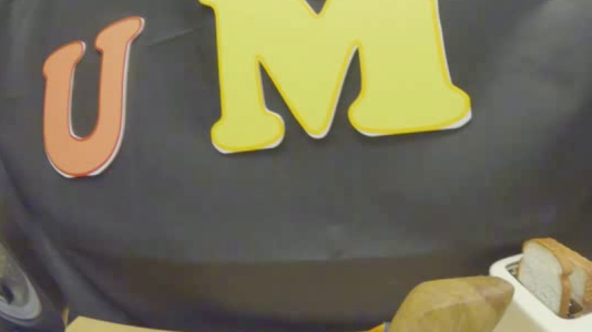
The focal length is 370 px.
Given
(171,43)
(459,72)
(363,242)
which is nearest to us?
(459,72)

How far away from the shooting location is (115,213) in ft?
1.978

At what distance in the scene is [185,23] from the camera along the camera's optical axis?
53.4 cm

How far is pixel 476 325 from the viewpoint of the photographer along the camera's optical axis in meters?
0.068

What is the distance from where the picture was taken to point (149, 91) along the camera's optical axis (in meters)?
0.565

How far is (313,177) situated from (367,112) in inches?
4.67

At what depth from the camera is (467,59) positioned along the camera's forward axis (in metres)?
0.388

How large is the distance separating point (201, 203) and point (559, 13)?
1.883ft

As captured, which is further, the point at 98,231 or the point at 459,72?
the point at 98,231

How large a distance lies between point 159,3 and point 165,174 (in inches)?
13.16

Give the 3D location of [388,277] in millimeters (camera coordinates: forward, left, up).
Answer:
(469, -123, -174)

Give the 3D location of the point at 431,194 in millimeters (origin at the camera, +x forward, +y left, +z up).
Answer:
(428, -168, -39)

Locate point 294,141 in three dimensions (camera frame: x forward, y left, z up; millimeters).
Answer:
(482, 3, 38)

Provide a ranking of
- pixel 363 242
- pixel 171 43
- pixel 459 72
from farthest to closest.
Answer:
pixel 171 43 > pixel 363 242 > pixel 459 72

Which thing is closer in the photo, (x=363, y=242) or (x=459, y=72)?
(x=459, y=72)

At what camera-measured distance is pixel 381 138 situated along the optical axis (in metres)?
0.440

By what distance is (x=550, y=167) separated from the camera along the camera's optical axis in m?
0.374

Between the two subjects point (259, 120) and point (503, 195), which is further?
point (259, 120)

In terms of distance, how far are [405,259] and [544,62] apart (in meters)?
0.345

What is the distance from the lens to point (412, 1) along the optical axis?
40.1 cm

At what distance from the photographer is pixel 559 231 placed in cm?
39.2

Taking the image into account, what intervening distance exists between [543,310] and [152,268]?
0.597m
